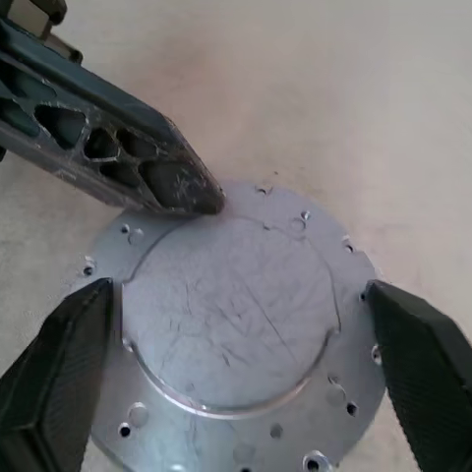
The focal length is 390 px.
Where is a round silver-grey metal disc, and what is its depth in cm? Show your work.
Pixel: (242, 369)
Edge pixels: (112, 339), (369, 319)
Apparent size = √((369 - 112)² + (339 - 319)²) = 258 px
True size ≈ 6.5 cm
Depth = focal length × true size / apparent size = 390 × 6.5 / 258 = 9.8 cm
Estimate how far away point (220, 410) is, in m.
0.09
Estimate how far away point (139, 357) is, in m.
0.09
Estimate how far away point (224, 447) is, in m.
0.08
